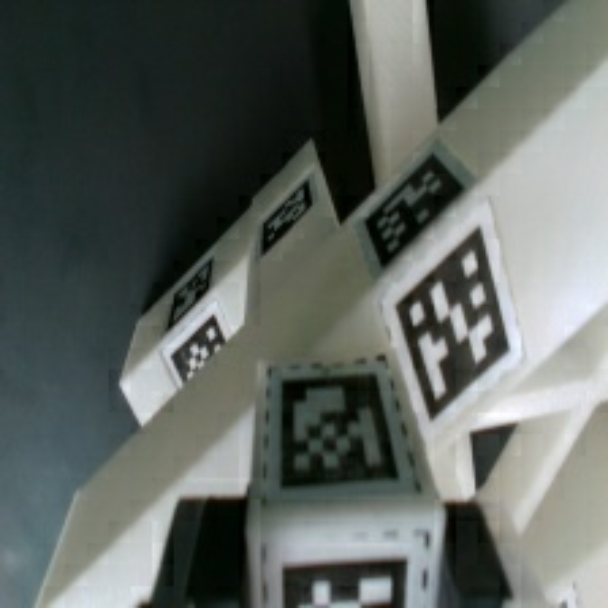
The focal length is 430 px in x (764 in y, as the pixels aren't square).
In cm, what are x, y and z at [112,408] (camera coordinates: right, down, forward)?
(-9.3, 2.9, 20.4)

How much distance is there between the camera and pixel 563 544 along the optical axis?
0.134m

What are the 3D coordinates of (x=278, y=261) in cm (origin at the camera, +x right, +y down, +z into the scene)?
(-1.0, -0.7, 14.1)

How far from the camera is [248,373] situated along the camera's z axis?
0.357 feet

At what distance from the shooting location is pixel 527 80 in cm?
10.6

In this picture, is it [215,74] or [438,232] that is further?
[215,74]

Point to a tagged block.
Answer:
(332, 430)

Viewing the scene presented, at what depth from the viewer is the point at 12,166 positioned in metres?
0.176

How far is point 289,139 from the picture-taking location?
184 mm

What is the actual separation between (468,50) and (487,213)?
0.104 meters

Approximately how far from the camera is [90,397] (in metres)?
0.202

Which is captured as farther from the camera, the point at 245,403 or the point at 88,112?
the point at 88,112

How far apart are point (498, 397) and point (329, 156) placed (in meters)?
0.103

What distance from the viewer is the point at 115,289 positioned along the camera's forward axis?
192 mm

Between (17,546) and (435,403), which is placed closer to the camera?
(435,403)

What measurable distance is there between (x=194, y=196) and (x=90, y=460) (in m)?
0.092

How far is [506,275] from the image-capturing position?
0.326 ft

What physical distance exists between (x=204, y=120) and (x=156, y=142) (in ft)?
0.069
